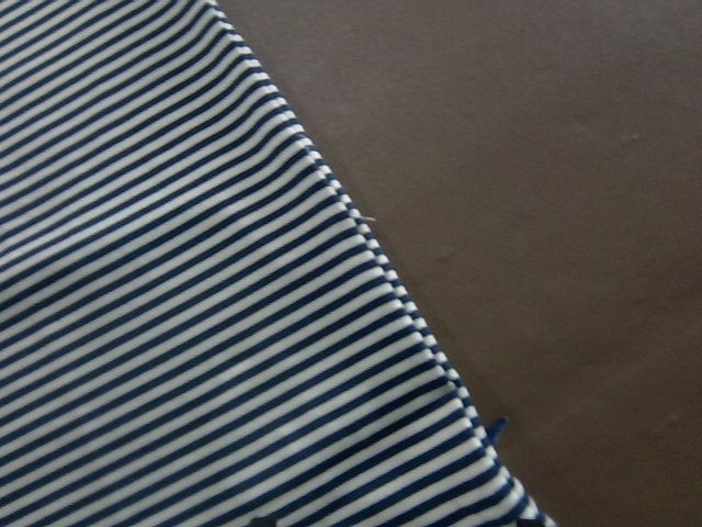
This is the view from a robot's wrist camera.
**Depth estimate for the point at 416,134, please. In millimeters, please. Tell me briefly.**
From where the picture was taken, the point at 416,134 is about 186 millimeters away.

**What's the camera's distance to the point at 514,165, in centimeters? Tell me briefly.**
In camera coordinates, the point at 514,165 has a depth of 18.0 centimeters.

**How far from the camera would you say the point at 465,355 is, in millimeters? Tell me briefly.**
Looking through the camera, the point at 465,355 is about 172 millimeters away.

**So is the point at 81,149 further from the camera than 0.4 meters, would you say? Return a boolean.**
false

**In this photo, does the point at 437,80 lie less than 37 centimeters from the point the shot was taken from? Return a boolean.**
true

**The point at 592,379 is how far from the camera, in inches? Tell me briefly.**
From where the picture was taken, the point at 592,379 is about 6.5 inches away.

